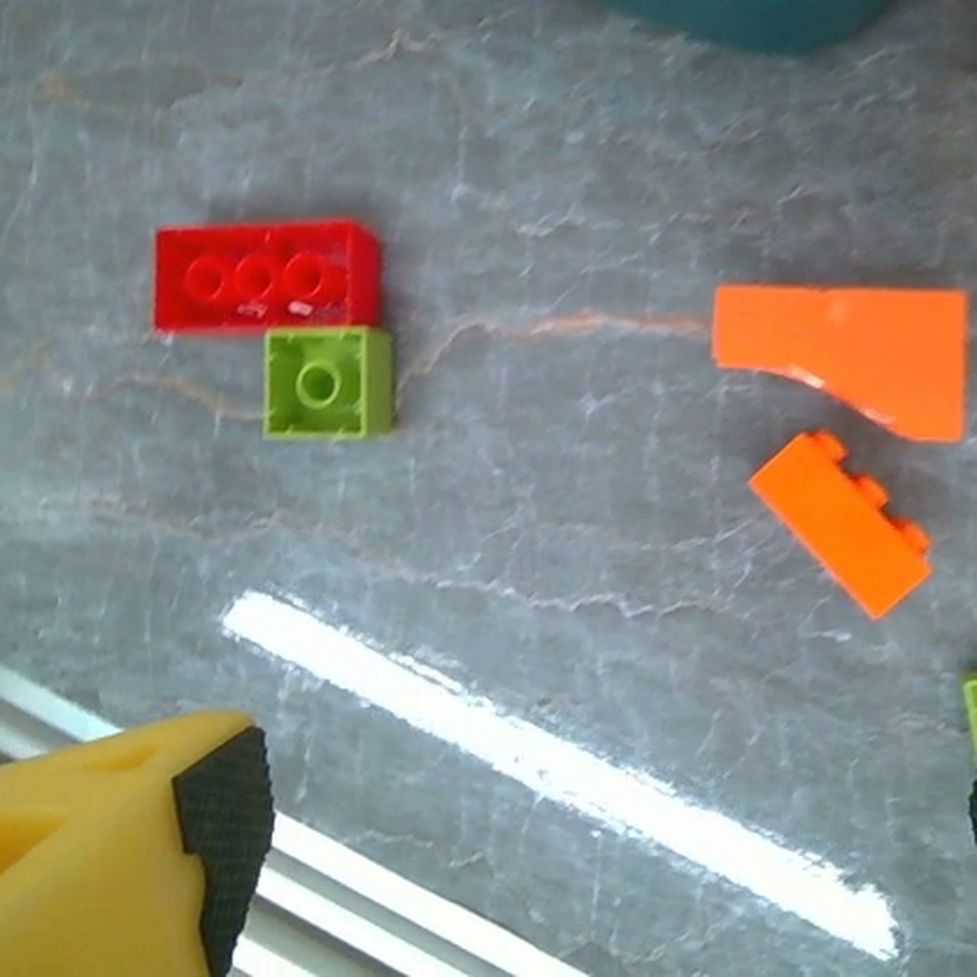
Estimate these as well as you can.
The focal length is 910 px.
1. Determine whether a 22 cm forward translation of the gripper moves the fingertips beyond the point level with the orange wedge.
Options: Yes | No
Yes
2. Moving the orange wedge toward the small orange brick at <840, 524>: up or down, as seen in the picture?
Options: down | up
down
3. Which horizontal direction in the frame should the gripper slide to get away from the orange wedge?
Options: left | right
left
4. Lateral alignment with the small orange brick at <840, 524>: which direction should the gripper move?
Options: left | right
right
